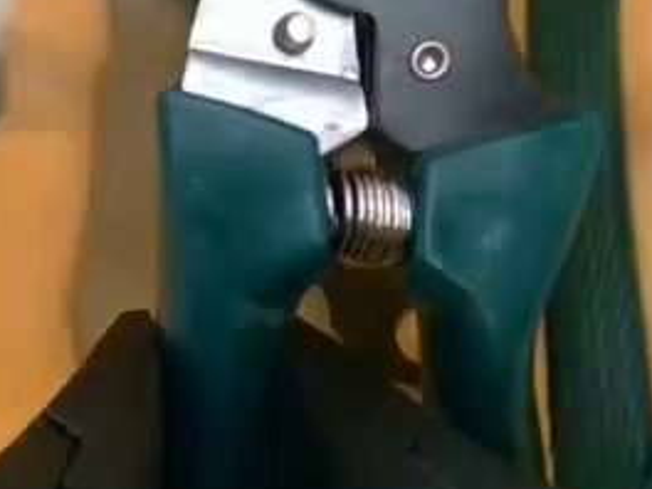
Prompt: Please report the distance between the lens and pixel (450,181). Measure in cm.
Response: 10.5 cm.

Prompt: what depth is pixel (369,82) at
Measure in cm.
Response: 10.5 cm.

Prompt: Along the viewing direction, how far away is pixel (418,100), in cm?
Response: 10.6 cm.

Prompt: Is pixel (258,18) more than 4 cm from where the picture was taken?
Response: Yes.

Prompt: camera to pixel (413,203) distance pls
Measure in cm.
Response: 10.5 cm.

